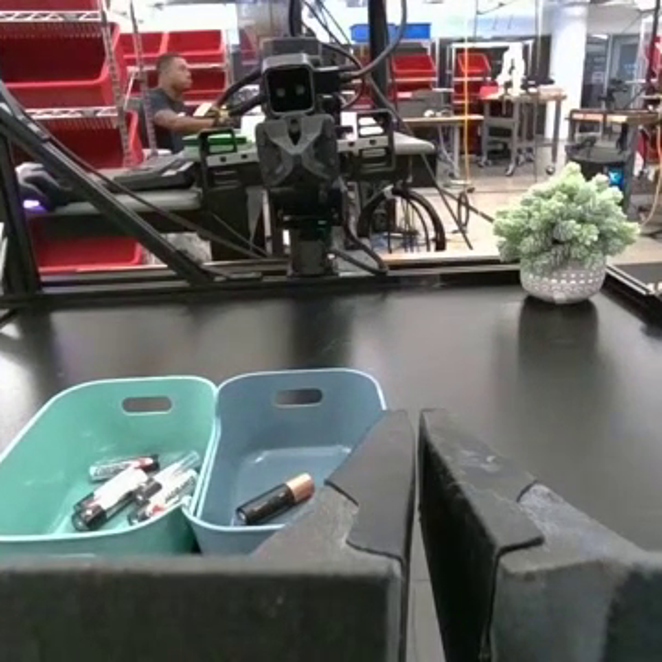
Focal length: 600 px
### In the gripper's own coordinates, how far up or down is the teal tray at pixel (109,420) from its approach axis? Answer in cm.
16.3 cm down.

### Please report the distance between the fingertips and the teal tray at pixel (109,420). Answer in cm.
39.5 cm.

